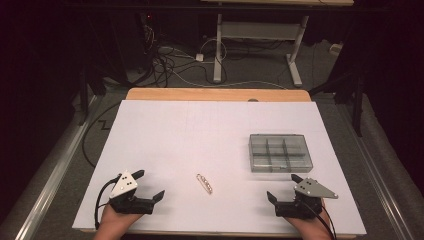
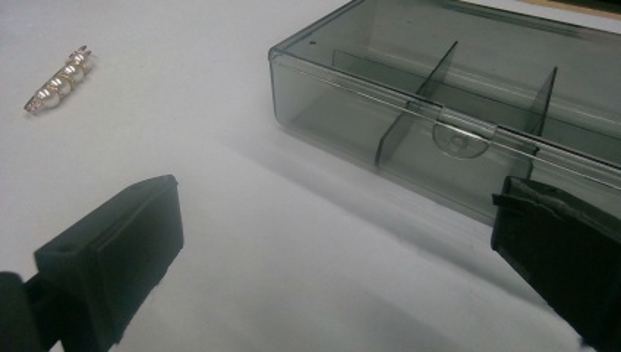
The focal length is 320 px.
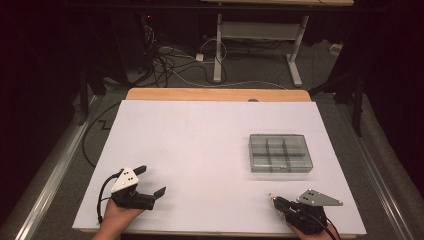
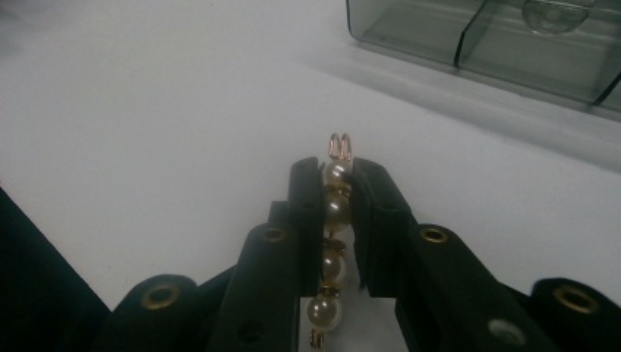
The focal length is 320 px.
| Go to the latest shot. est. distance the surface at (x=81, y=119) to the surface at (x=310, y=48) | 14.2 cm |
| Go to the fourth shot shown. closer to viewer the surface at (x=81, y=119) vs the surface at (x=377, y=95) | The surface at (x=377, y=95) |
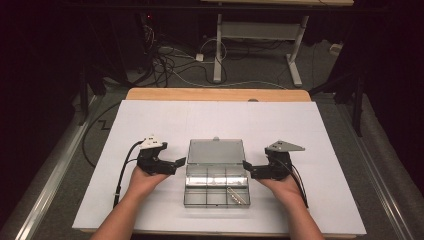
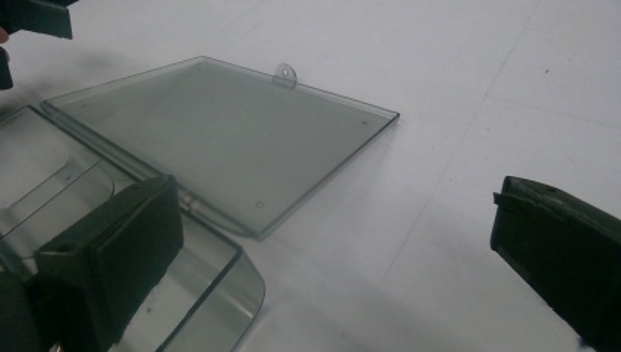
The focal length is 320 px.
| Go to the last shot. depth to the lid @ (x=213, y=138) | 20.8 cm |
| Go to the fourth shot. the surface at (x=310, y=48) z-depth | 19.1 cm |
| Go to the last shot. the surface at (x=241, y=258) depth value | 15.1 cm |
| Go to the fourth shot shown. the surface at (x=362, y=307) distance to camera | 10.3 cm |
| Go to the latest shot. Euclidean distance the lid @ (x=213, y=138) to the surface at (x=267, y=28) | 14.5 cm |
